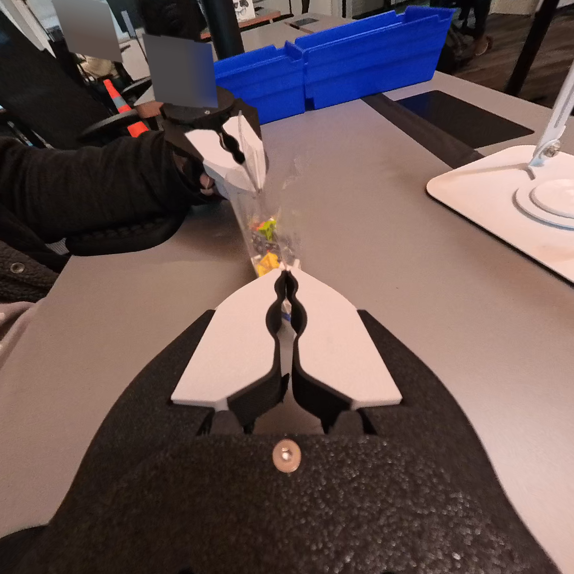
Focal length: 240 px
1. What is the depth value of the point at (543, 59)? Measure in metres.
Depth: 2.313 m.
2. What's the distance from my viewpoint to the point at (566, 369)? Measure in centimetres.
Depth: 16.0 cm.
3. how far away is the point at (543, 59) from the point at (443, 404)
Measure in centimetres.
It comes to 397.9 cm.
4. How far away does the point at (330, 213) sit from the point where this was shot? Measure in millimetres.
The camera is 309 mm from the point at (330, 213).
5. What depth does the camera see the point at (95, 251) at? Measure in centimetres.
That's 34.8 cm.
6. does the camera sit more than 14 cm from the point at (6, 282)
yep
